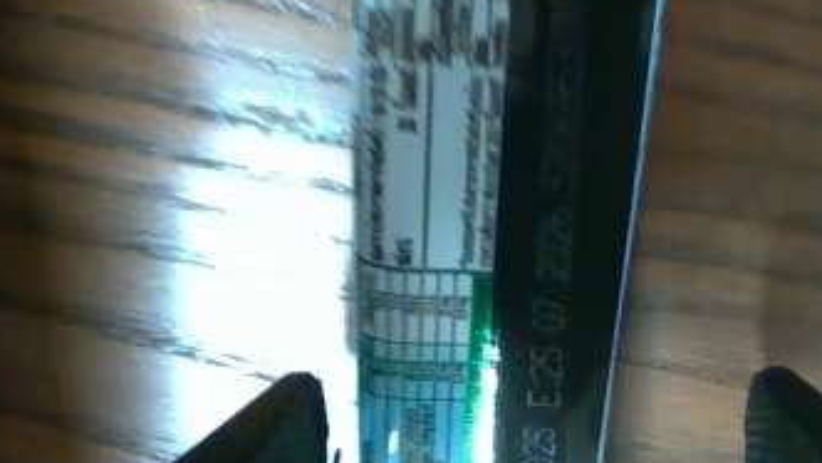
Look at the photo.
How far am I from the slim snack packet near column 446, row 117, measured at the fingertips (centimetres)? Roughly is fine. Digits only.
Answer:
4
